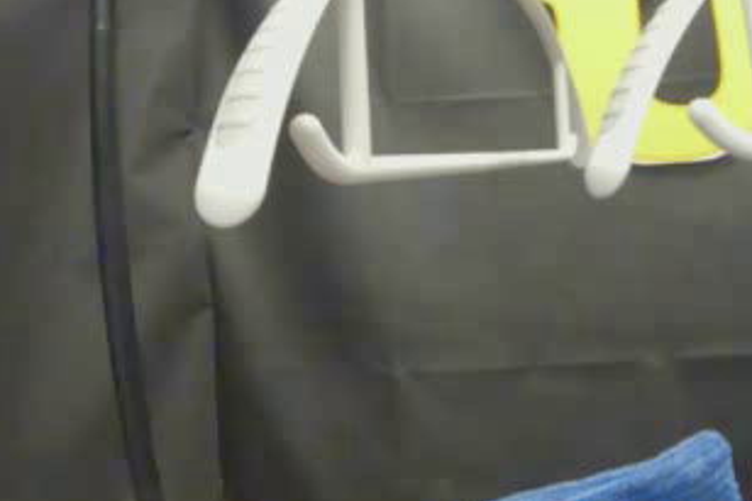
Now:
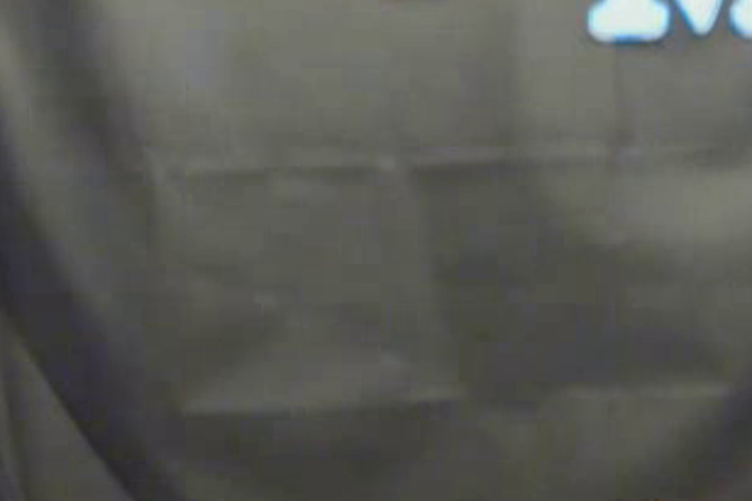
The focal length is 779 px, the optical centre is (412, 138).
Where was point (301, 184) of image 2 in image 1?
[566, 387]
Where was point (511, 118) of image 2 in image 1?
out of view
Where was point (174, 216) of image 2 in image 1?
[422, 418]
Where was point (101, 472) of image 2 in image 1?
out of view
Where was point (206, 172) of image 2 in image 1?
[459, 372]
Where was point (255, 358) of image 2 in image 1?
out of view
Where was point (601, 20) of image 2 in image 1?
out of view
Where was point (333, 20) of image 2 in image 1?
[598, 202]
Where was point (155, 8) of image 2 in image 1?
[397, 191]
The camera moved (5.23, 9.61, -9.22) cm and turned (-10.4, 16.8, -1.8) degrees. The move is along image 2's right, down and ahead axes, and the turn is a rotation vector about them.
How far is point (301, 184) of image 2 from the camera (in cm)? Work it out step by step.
Match in image 1: (566, 387)
Lens distortion: too large to triangulate
Depth ≈ 98.0 cm
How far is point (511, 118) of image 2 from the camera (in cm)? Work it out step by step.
Match in image 1: out of view, so can't triangulate
Depth ≈ 97.5 cm
